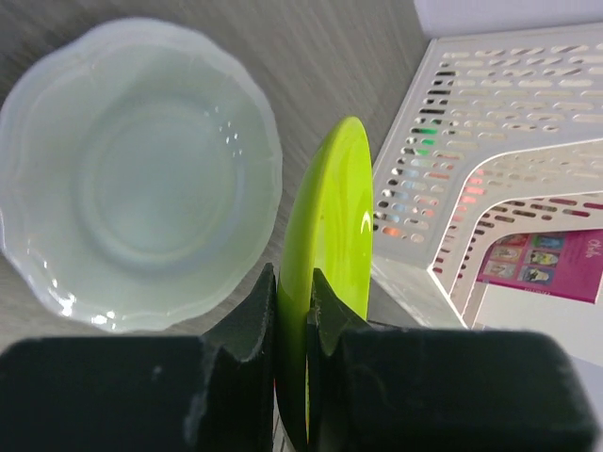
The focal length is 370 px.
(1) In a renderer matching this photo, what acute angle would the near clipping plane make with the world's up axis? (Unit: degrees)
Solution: ~38°
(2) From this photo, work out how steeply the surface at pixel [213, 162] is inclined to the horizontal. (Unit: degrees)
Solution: ~1°
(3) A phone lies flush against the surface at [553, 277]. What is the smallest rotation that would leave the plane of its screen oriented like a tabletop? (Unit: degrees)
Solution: ~82°
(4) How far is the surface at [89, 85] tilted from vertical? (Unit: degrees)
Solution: ~59°
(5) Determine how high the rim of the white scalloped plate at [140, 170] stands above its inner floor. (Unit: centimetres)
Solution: ~1.8 cm
